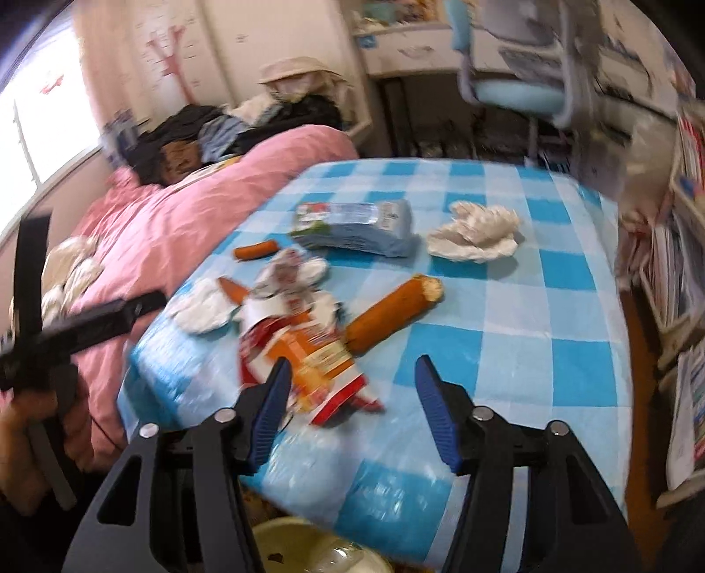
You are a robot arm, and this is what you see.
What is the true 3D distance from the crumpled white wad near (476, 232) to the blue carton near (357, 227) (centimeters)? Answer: About 11.0 cm.
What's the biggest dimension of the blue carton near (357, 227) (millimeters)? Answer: About 122 mm.
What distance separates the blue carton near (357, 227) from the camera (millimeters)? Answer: About 244 mm.
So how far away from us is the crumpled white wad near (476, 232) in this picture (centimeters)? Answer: About 22.3 cm.
